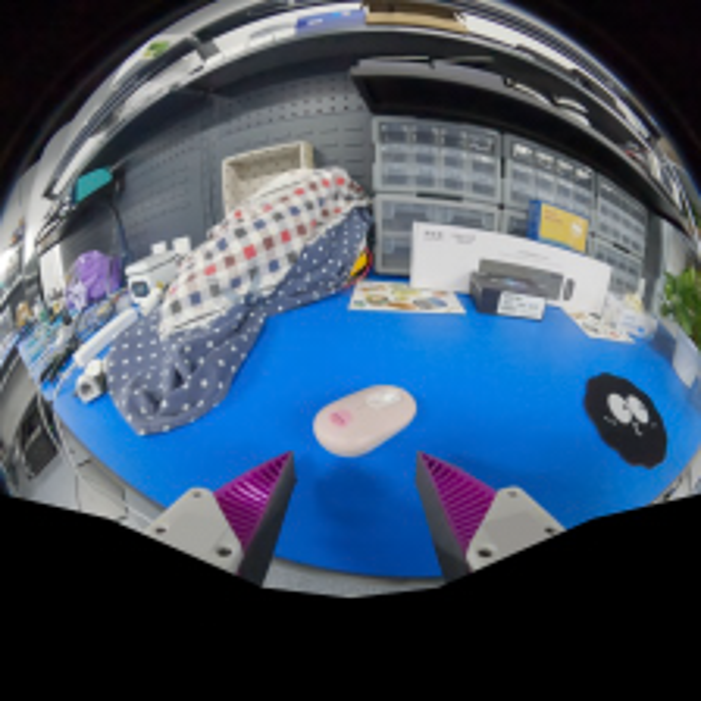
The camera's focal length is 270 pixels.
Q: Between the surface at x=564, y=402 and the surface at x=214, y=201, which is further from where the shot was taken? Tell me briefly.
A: The more distant is the surface at x=214, y=201.
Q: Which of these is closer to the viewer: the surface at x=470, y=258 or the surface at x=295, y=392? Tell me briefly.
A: The nearer one is the surface at x=295, y=392.
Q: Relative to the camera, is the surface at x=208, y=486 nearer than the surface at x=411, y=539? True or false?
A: false
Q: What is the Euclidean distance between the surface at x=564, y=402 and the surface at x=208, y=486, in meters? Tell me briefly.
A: About 0.405m, straight-line.
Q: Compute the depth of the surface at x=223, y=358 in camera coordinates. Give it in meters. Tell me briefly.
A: It's about 0.301m away.
